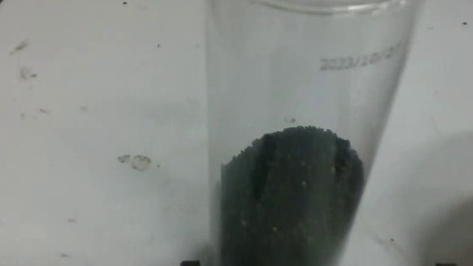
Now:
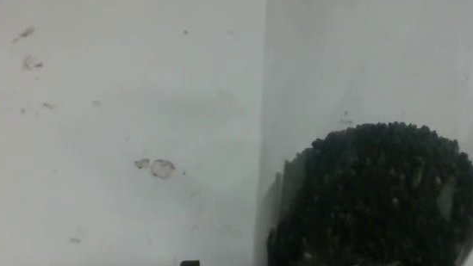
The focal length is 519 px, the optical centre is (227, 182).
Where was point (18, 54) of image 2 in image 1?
[15, 66]
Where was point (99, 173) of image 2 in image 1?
[89, 167]
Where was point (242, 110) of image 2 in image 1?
[206, 114]
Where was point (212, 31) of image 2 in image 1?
[181, 44]
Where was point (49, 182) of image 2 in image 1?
[48, 175]
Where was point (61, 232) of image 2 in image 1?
[60, 215]
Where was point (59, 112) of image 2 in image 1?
[53, 116]
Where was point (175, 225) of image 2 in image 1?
[151, 207]
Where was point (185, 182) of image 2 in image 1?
[159, 174]
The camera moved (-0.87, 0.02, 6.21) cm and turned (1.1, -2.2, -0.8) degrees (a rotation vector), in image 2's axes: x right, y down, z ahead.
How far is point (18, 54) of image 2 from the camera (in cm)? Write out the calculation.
Match in image 1: (15, 66)
Lens distortion: small
Corrected for the turn = (15, 66) rotated by (-1.1, 2.2, 0.8) degrees = (40, 75)
Shift in x = 40 - 18 = 22 px
Pixels from centre = 40 - 227 = -187 px
Depth = (focal length * move right - pixels from centre * move ahead) / shift = (519 * (-0.87) - (-187) * 6.21) / 22 = (-451.53 - (-1161.27)) / 22 = 709.74 / 22 = 32.3 cm
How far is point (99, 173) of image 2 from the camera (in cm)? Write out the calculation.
Match in image 1: (89, 167)
Lens distortion: small
Corrected for the turn = (89, 167) rotated by (-1.1, 2.2, 0.8) degrees = (110, 175)
Shift in x = 110 - 99 = 11 px
Pixels from centre = 110 - 227 = -117 px
Depth = (focal length * move right - pixels from centre * move ahead) / shift = (519 * (-0.87) - (-117) * 6.21) / 11 = (-451.53 - (-726.57)) / 11 = 275.04 / 11 = 25.0 cm
